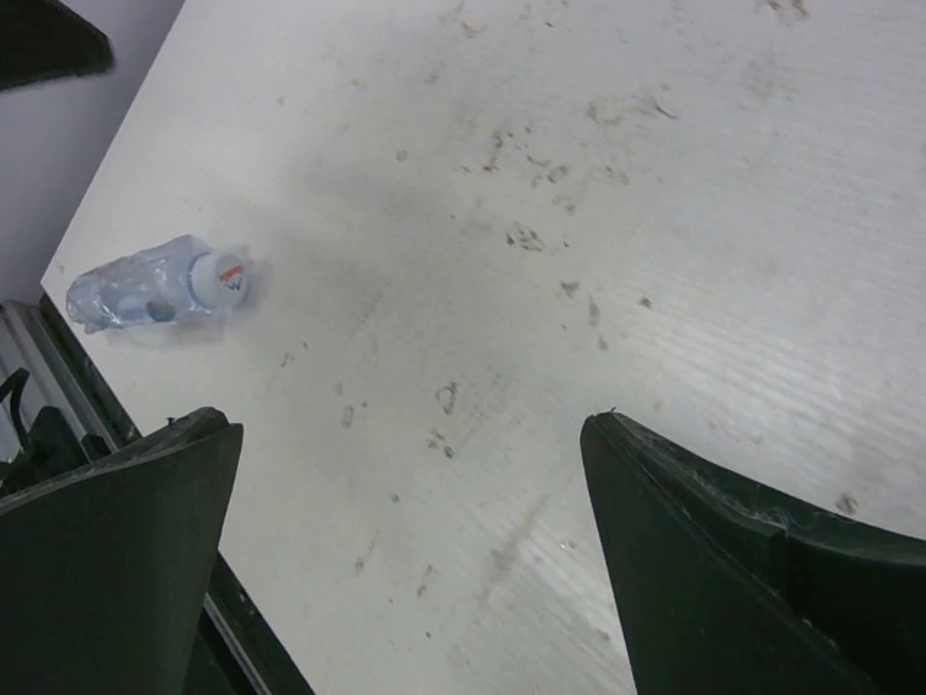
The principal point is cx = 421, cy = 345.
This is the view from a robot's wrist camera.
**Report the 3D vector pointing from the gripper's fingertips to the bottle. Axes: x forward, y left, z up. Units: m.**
(0.226, 0.141, 0.056)

